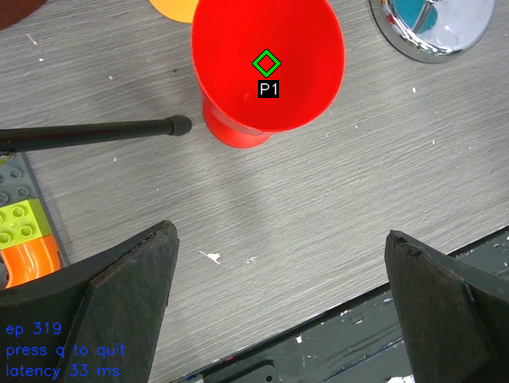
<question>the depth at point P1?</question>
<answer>9.8 inches</answer>
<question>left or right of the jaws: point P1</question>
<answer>left</answer>
